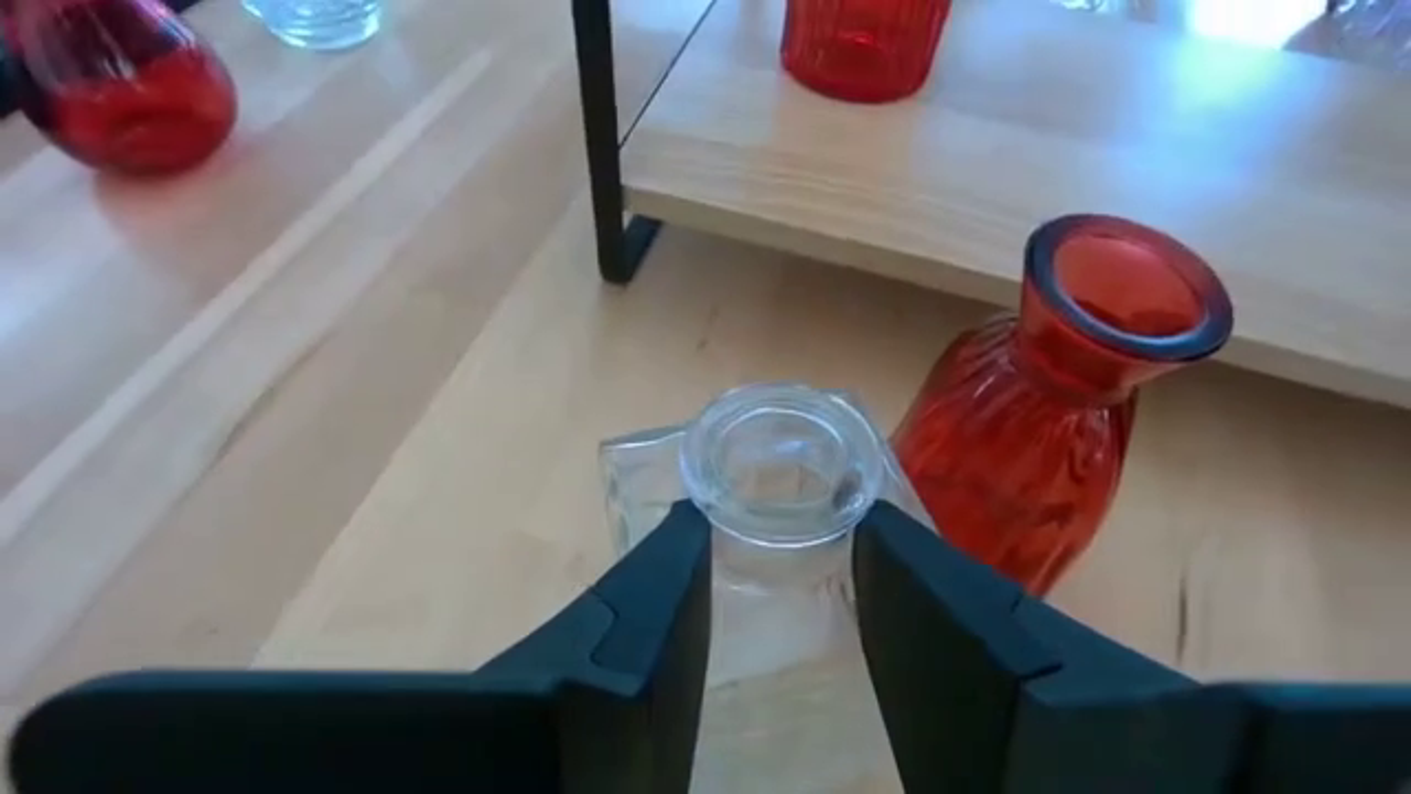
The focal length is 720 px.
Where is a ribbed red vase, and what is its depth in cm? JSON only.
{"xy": [860, 43], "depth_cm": 25.3}
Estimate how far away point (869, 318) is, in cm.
26.8
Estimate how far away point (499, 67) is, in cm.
35.0
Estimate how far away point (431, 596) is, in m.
0.195
